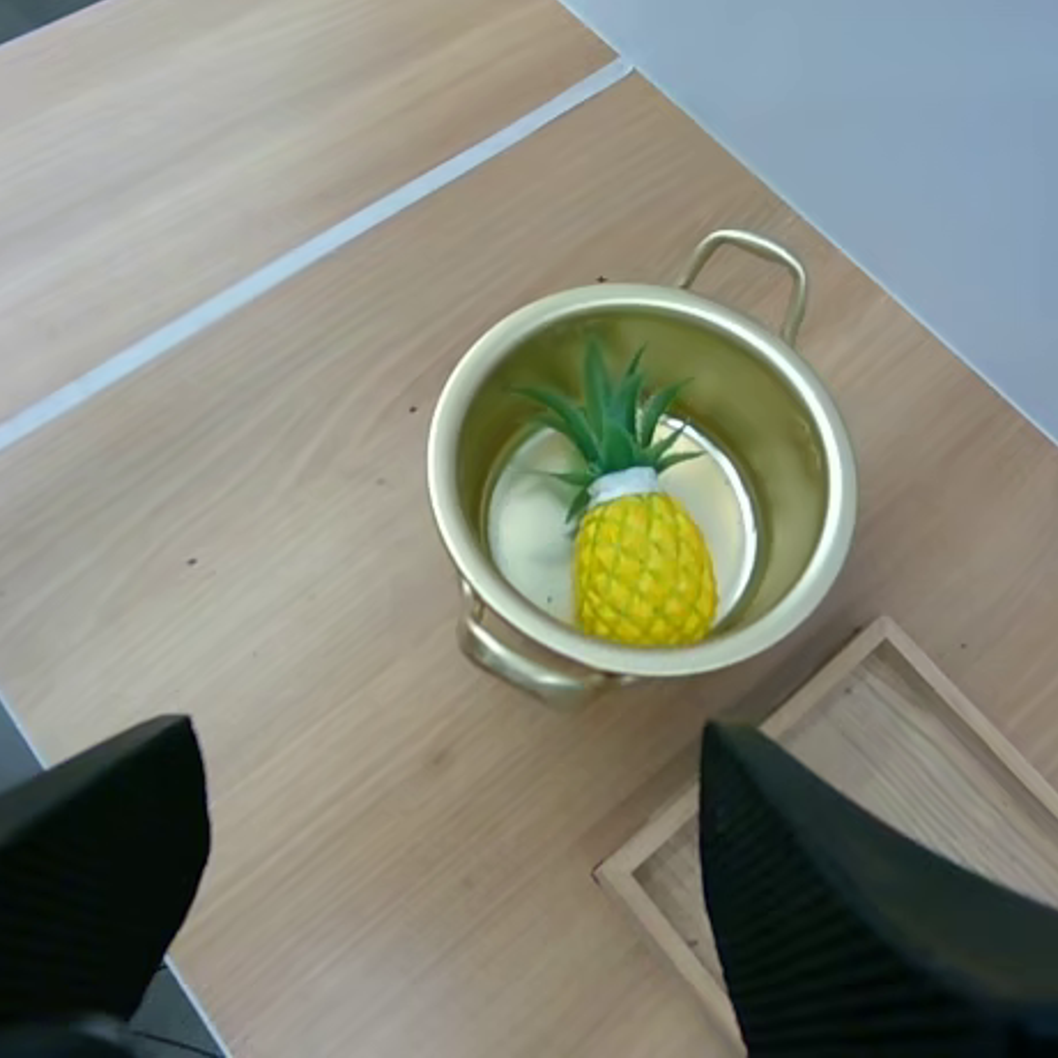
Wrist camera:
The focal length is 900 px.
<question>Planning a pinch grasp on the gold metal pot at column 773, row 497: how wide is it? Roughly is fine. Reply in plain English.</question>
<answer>About 168 mm across.</answer>
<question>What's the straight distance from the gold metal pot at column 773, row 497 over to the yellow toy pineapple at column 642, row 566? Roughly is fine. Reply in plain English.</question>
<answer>Somewhere around 87 mm.</answer>
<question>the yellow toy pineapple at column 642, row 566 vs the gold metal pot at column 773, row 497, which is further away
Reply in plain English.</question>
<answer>the gold metal pot</answer>
